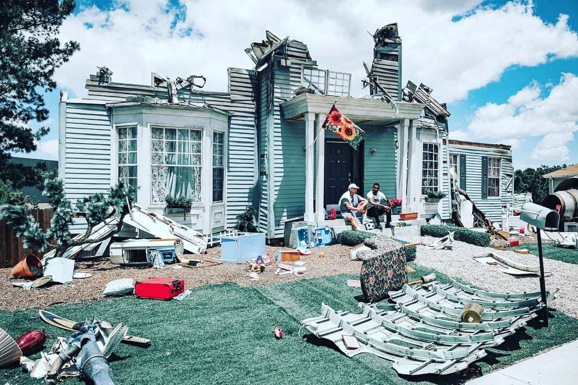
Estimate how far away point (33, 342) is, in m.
4.039
